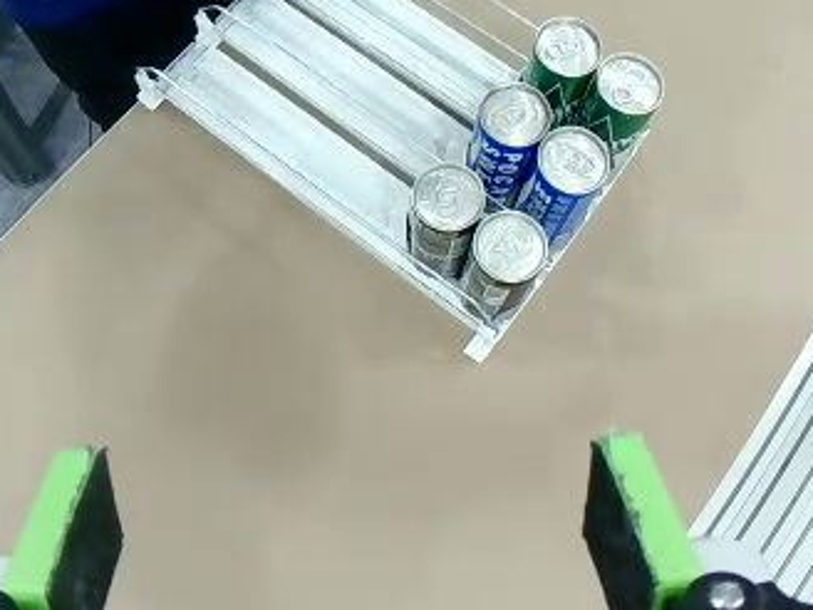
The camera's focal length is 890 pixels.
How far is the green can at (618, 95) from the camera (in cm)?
64.8
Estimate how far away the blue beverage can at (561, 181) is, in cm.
62.6
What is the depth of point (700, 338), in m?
0.70
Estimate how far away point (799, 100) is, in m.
0.78
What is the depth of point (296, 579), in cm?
63.1
